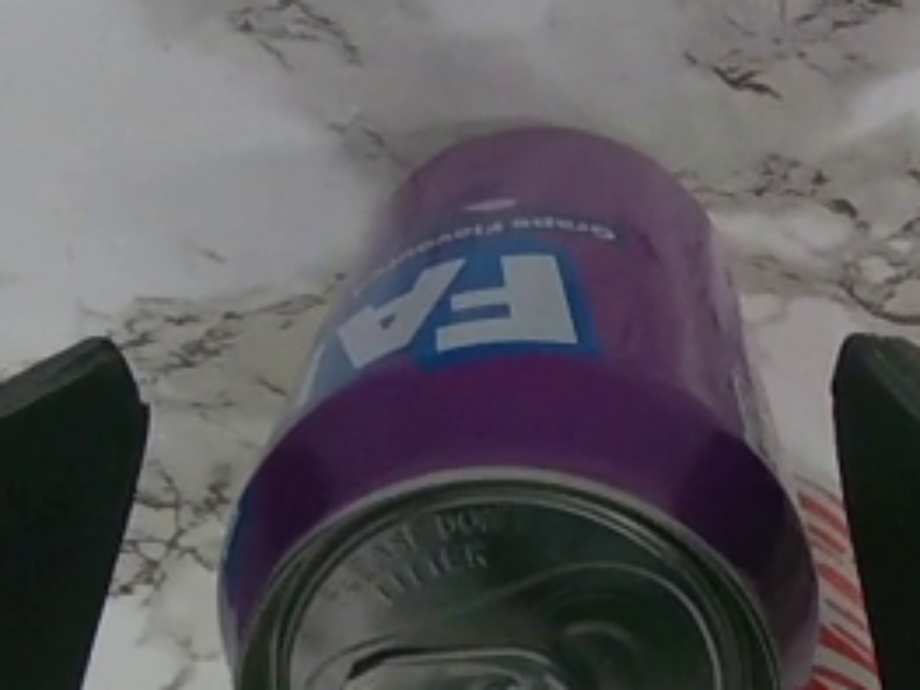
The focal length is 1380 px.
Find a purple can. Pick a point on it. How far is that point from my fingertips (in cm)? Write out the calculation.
Where the fingertips would meet: pixel (484, 364), depth ≈ 14.9 cm
Purple can: pixel (519, 593), depth ≈ 13.1 cm
Ahead = object depth - fingertip depth = 13.1 - 14.9 = -1.8 cm
Right of the fingertips ≈ 0.4 cm
Down from the fingertips ≈ 2.0 cm
Distance = sqrt(ahead^2 + right^2 + down^2) = sqrt((-1.8)^2 + 0.4^2 + 2.0^2) = 2.7 cm
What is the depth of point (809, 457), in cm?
25.2
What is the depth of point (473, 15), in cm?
23.0
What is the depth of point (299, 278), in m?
0.244
